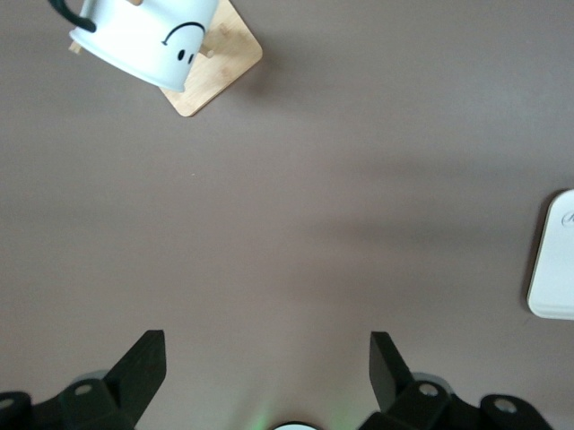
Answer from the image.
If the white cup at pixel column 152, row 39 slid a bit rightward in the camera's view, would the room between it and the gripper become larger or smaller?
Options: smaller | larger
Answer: smaller
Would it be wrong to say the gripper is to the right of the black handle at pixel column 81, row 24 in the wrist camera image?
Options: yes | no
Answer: no
